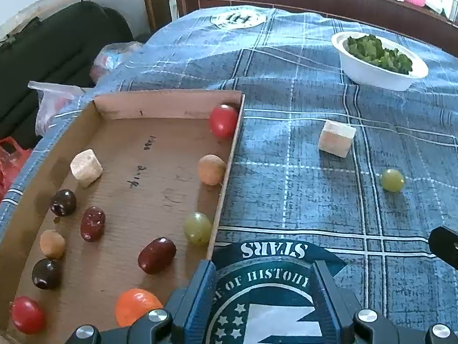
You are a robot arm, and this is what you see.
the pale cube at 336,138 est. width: 3.1 centimetres.
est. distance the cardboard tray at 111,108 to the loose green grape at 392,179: 32.4 centimetres.
